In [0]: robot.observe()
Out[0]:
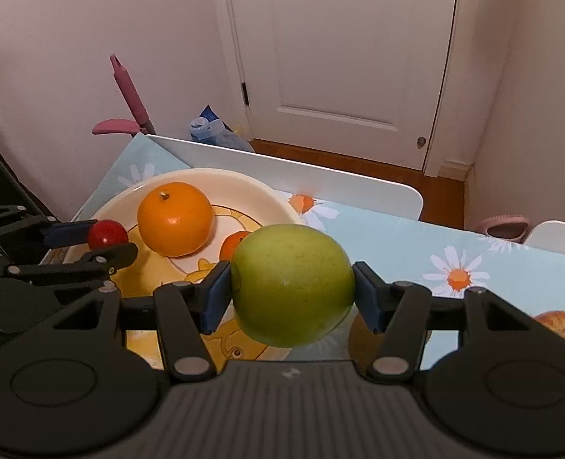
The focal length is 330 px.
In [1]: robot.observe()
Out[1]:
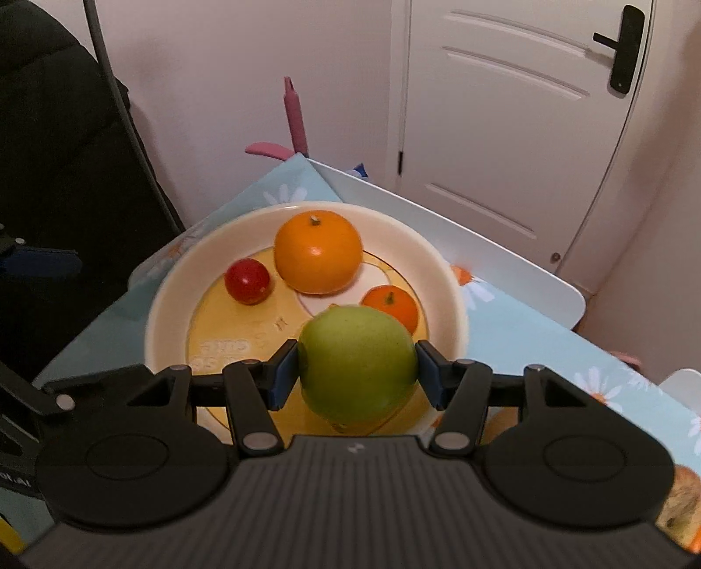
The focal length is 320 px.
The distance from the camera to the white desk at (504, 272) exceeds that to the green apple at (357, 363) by 0.109 m.
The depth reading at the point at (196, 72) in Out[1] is 0.540 m.
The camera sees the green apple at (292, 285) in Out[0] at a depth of 0.116 m.
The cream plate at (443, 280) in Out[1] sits 0.204 m from the camera.
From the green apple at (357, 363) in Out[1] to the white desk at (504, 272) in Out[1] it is 0.157 m.
